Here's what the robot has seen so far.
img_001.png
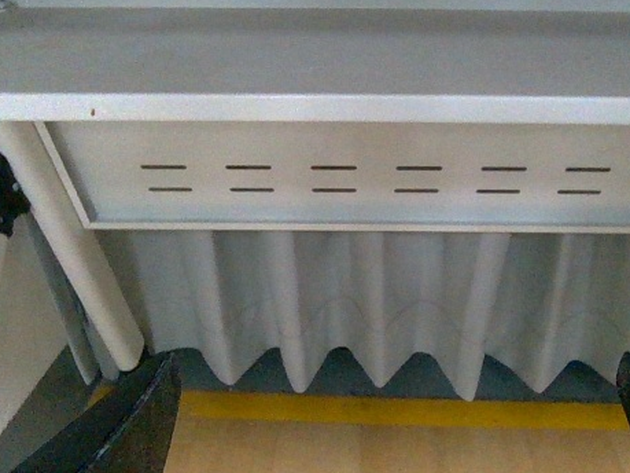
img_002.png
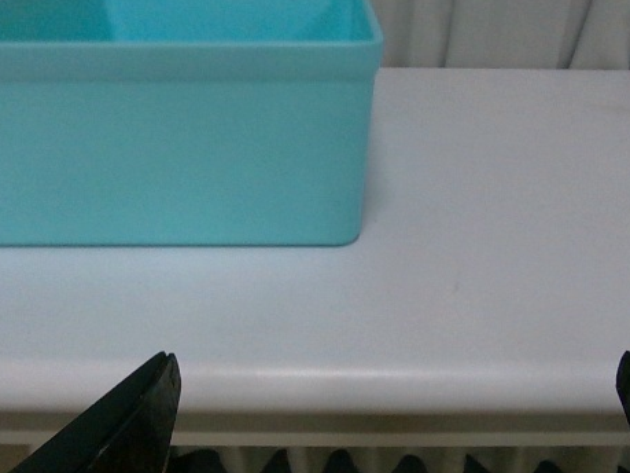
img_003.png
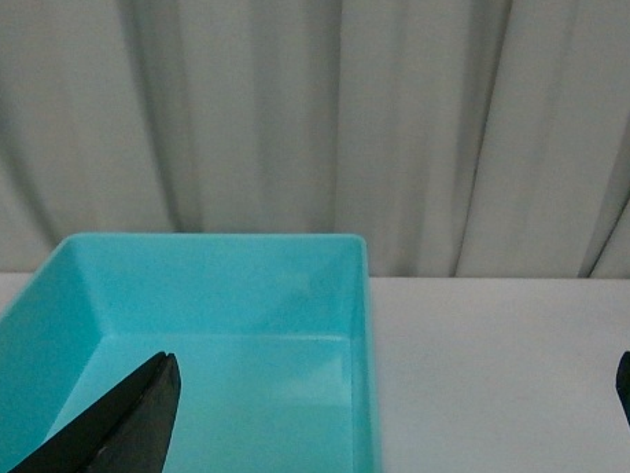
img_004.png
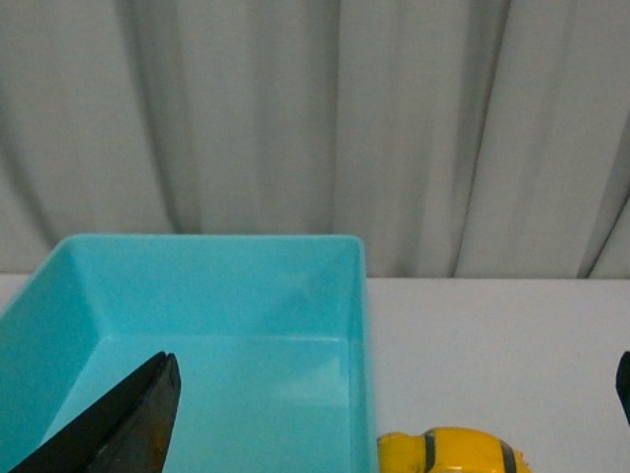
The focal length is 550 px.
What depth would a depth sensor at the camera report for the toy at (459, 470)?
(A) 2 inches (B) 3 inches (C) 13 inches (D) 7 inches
C
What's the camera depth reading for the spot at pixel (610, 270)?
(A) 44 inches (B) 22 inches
B
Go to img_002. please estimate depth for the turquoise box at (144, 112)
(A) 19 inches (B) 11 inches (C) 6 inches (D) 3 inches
B
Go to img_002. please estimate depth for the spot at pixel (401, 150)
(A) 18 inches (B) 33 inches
A
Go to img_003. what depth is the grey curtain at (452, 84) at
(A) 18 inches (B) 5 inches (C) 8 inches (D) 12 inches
A
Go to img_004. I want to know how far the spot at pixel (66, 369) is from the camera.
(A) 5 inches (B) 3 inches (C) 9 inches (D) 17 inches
D
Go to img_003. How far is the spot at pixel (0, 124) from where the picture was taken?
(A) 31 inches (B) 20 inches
B
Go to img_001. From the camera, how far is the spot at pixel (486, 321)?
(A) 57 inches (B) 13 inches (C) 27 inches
C
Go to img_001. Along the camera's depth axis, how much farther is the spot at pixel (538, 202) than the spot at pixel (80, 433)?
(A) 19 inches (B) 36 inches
A
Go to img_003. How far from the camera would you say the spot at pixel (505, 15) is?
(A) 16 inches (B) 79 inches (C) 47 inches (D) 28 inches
A
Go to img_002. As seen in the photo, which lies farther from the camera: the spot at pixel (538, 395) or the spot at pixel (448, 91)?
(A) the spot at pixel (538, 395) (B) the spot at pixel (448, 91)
B
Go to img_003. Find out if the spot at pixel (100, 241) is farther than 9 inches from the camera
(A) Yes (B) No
A
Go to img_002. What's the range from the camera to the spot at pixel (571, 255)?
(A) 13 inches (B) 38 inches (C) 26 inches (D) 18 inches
A
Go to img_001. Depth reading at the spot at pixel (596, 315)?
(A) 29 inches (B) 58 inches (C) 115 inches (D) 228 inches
A
